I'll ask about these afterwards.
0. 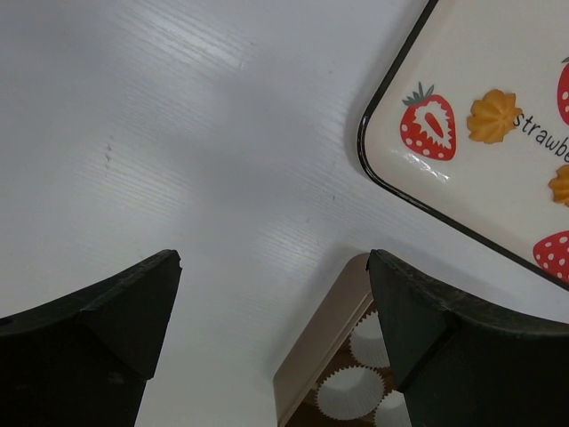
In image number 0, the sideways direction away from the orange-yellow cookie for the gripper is left.
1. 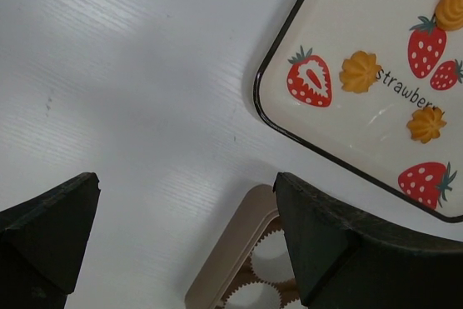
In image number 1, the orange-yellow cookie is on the right.
